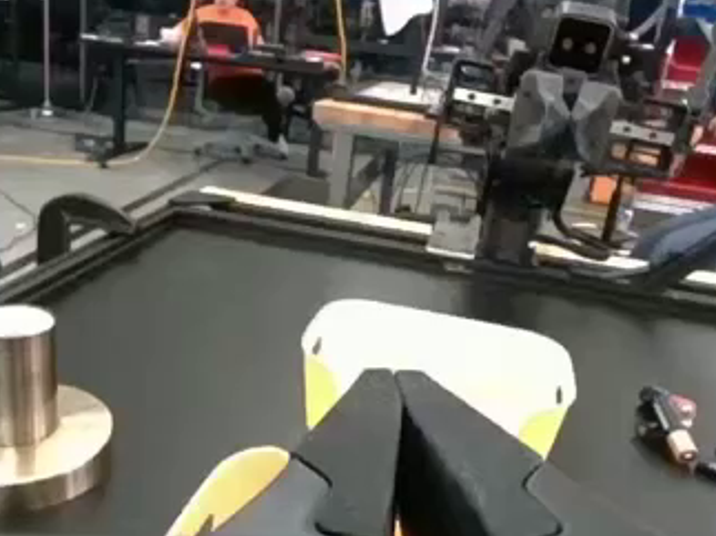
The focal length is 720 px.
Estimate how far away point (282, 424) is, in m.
0.455
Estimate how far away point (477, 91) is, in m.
0.592
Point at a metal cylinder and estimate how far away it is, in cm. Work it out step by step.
Location: (9, 331)
Endpoints: (11, 306), (17, 445)
Apparent span = sqrt((17 - 11)^2 + (445 - 306)^2) = 139 px
Actual span: about 7.4 cm
Depth = focal length * actual span / apparent span = 720 * 7.4 / 139 = 38.3 cm
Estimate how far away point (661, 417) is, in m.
0.495
